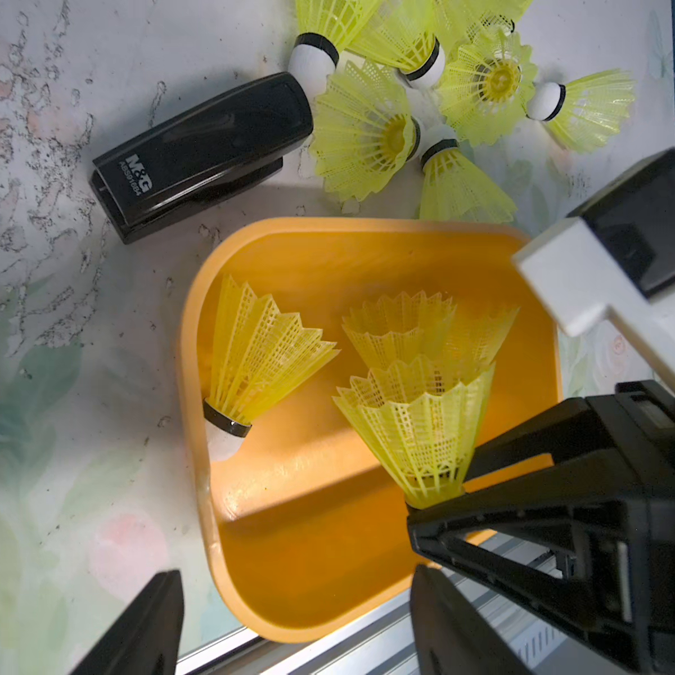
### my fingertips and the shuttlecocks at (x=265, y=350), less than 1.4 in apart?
No.

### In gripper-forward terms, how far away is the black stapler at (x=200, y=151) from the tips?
4.8 in.

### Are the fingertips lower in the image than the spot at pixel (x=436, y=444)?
Yes.

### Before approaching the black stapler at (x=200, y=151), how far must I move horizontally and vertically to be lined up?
Left: 1.6 in, up: 3.5 in.

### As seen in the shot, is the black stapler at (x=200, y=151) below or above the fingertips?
Above.

